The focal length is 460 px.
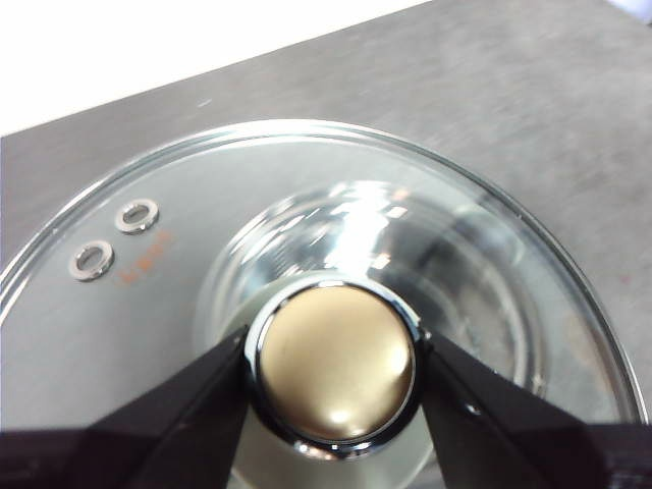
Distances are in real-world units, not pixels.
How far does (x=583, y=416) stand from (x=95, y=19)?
0.615m

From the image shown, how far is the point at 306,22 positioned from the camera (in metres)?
0.716

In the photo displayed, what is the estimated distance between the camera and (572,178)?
0.593 meters

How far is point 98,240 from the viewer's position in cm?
21.2

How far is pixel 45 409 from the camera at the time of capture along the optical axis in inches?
16.51

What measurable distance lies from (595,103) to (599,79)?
0.196 ft

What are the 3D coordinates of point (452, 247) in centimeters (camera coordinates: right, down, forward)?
(5.5, 0.1, 21.3)

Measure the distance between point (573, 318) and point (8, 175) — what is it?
614mm

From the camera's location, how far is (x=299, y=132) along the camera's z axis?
237 millimetres

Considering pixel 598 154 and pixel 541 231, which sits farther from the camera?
pixel 598 154

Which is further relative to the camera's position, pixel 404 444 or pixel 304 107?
pixel 304 107

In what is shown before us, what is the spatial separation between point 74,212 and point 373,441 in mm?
174

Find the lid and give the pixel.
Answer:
(183, 276)

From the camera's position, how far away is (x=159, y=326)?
0.413 metres

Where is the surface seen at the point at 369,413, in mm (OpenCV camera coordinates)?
(8, 37, 102)

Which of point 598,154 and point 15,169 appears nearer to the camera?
point 15,169

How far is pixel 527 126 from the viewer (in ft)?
2.108

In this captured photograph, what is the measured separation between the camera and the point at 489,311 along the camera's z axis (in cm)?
20.4
